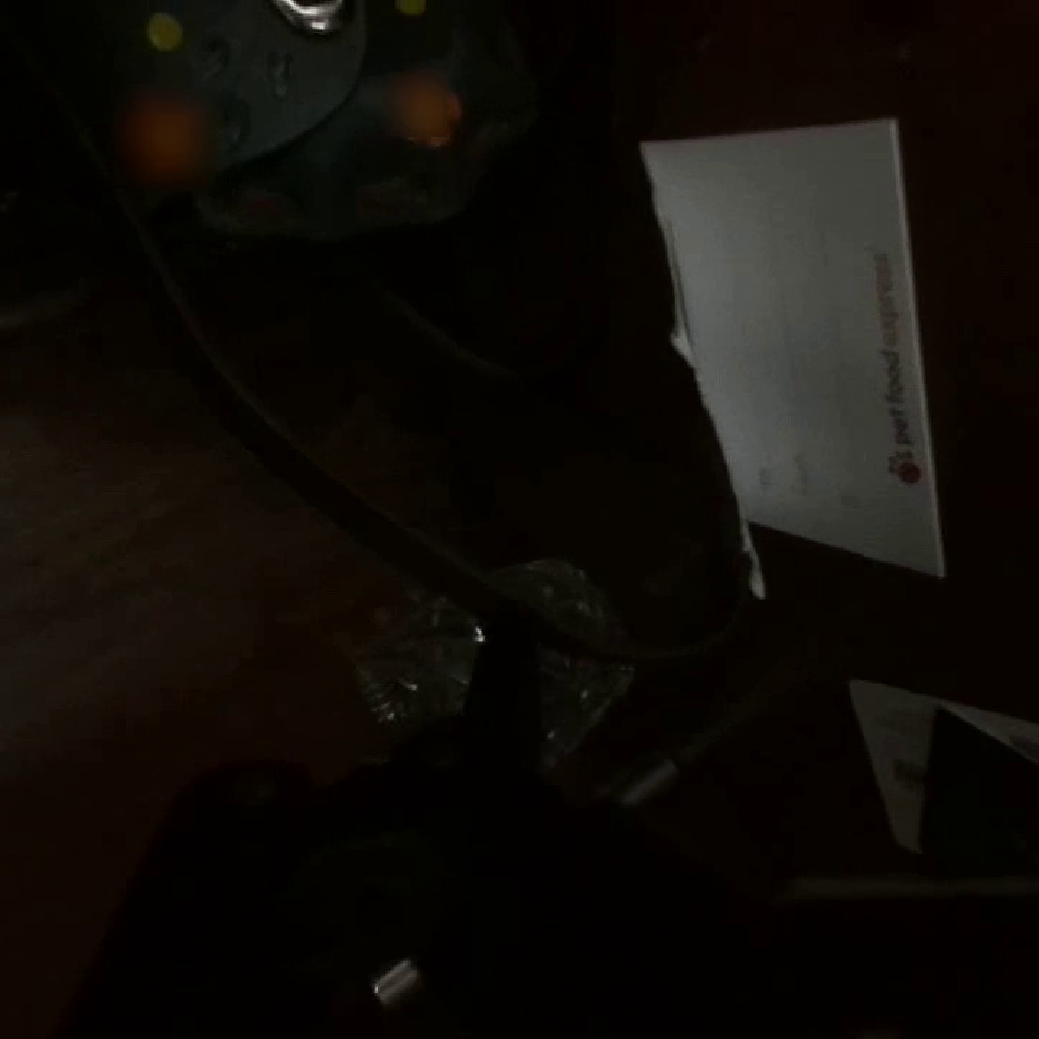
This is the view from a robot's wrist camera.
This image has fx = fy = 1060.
The z-distance from the camera to the paper located at (x=779, y=204) is 20.6 cm.
The span of the paper located at (x=779, y=204) along its longest direction is 8.9 cm.
